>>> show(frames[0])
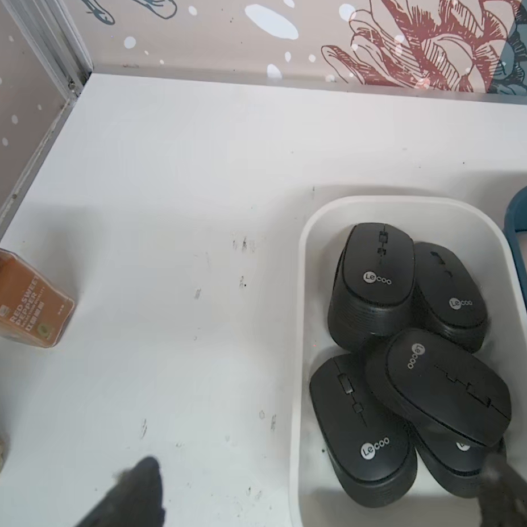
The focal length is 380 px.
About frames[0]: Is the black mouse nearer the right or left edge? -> Right.
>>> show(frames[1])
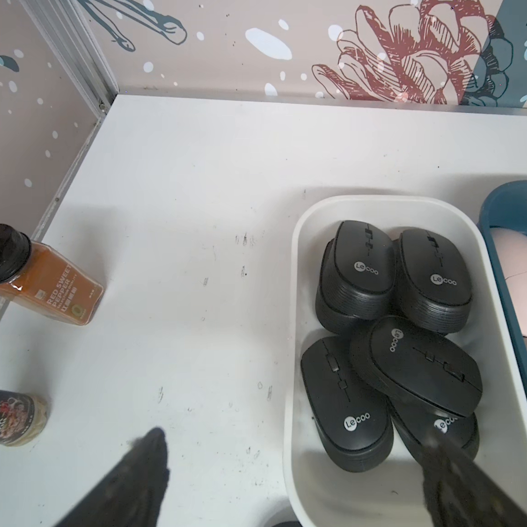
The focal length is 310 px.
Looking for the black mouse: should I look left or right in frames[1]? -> Right.
